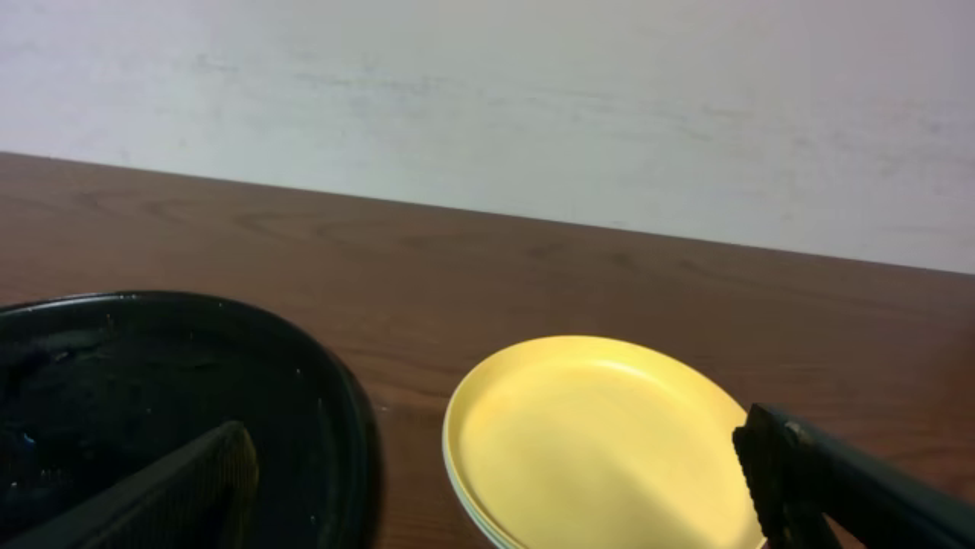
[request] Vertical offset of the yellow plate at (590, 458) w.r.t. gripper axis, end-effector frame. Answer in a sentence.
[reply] The up/down offset of the yellow plate at (590, 458) from the tool axis, in the gripper's frame, is 6.1 in down.
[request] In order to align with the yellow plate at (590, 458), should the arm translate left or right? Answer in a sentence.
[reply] Relative to my fingers, the yellow plate at (590, 458) is on my right.
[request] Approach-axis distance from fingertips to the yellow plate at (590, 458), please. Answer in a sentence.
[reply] The approach-axis offset between the TCP and the yellow plate at (590, 458) is 6.0 in.
